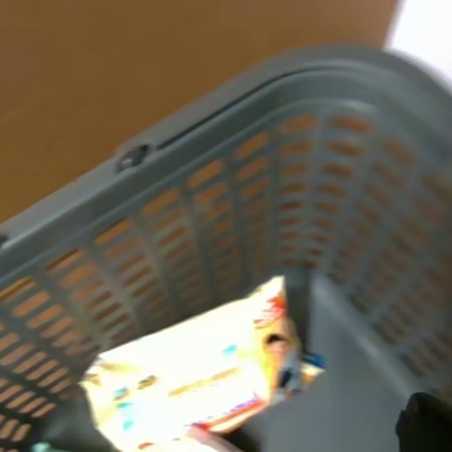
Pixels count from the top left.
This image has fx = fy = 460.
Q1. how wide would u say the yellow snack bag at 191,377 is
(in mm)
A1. Somewhere near 98 mm.

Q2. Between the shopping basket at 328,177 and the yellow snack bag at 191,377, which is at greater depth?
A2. I think the yellow snack bag.

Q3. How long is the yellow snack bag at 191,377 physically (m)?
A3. Best guess, 0.190 m.

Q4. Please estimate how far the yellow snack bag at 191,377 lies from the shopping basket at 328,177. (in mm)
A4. About 201 mm apart.

